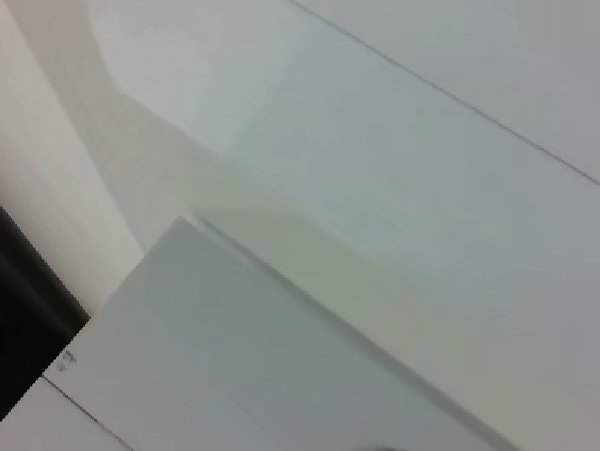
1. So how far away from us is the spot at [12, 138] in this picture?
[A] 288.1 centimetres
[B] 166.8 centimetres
B
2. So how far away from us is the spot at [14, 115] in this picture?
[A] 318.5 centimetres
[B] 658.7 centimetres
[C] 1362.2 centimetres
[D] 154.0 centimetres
D
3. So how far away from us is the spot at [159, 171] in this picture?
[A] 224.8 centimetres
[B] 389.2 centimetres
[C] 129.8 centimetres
C
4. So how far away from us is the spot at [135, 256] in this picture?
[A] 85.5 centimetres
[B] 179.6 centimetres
B
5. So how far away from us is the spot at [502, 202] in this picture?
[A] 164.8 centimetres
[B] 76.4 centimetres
B
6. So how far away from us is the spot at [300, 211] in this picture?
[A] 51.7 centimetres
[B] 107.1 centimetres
B
